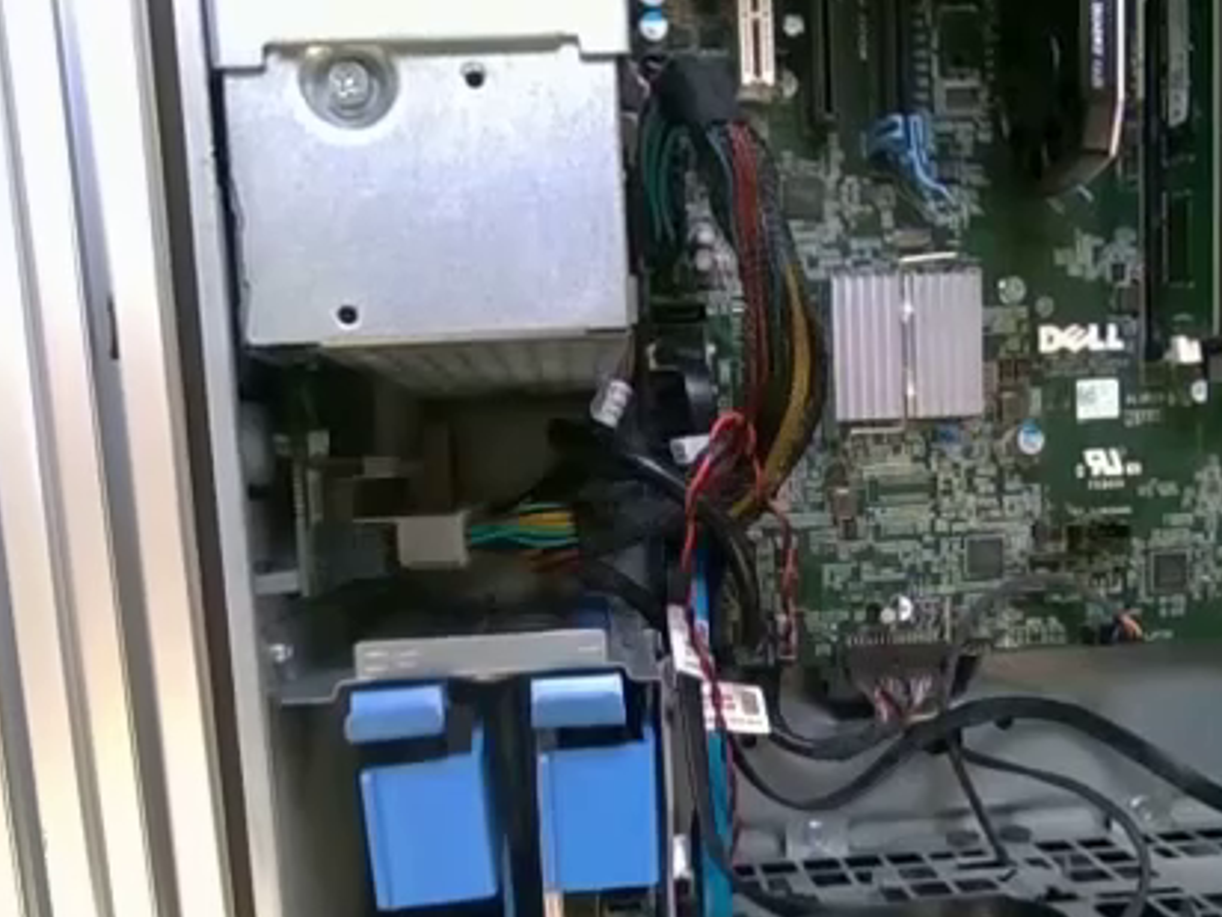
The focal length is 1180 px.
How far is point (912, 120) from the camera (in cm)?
32.0
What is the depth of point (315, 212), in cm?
18.6
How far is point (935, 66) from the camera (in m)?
0.334
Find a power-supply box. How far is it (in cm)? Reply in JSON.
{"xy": [428, 182], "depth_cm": 18.8}
